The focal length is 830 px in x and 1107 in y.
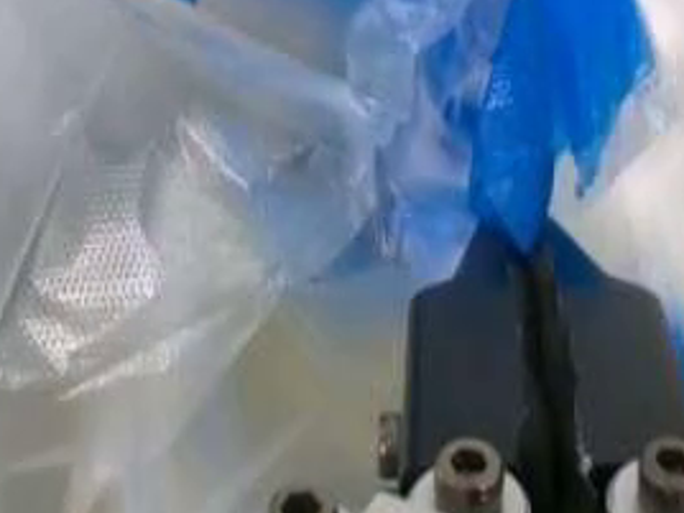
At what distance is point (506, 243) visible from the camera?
5.00 inches

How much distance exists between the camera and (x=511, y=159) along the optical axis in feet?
0.42

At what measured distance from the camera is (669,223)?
0.43 m

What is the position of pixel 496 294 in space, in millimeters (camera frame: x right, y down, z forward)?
(22, 4, 116)

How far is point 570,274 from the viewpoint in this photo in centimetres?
11.9

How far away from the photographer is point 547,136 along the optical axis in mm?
126

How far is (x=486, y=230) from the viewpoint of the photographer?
0.425 ft

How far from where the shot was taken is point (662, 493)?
8.2cm

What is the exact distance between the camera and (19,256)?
8.68 inches

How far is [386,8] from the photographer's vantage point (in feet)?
0.46
